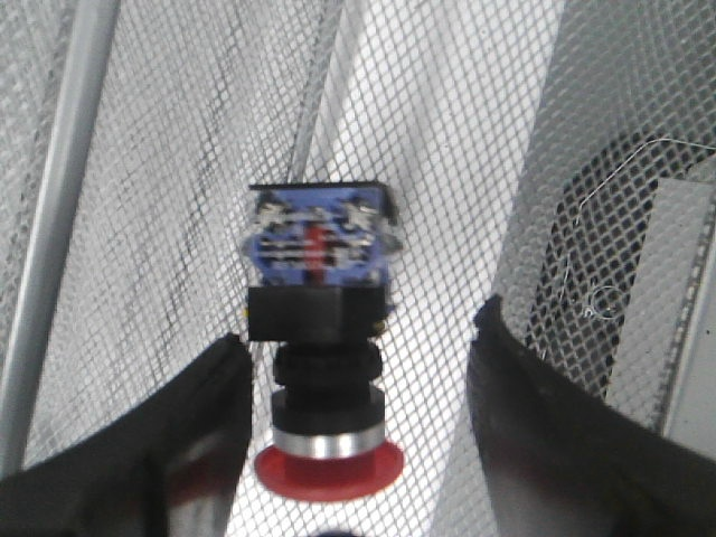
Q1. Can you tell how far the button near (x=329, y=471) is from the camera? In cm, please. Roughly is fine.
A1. 14 cm.

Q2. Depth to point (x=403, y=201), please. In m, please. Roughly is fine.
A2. 0.25 m.

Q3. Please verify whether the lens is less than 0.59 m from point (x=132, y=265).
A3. Yes.

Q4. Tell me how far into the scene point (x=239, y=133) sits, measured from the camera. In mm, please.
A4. 245 mm.

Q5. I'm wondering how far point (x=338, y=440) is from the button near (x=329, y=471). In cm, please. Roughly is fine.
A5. 1 cm.

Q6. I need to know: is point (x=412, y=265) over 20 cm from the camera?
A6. Yes.

